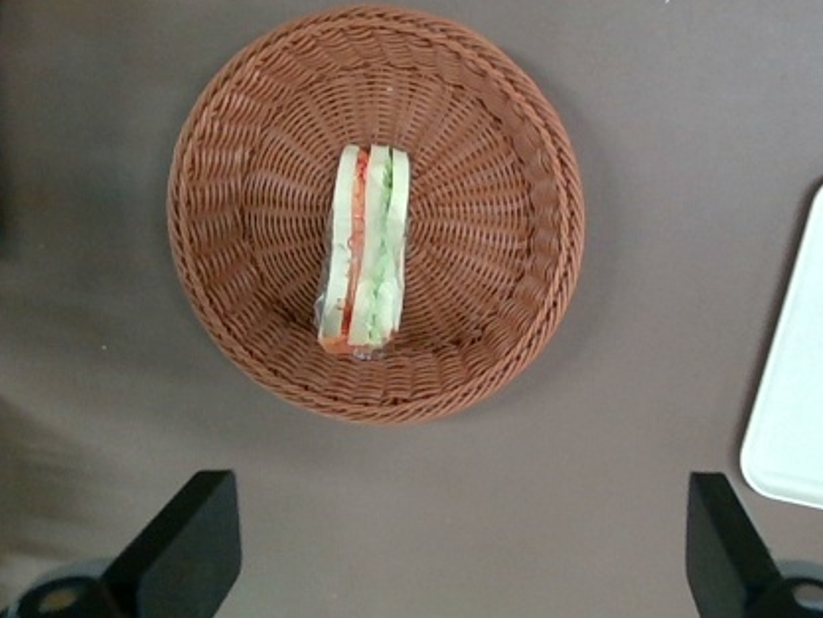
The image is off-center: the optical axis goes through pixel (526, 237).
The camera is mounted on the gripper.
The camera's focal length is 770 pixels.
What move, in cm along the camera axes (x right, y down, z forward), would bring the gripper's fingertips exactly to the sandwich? -9.3, -0.8, 32.2
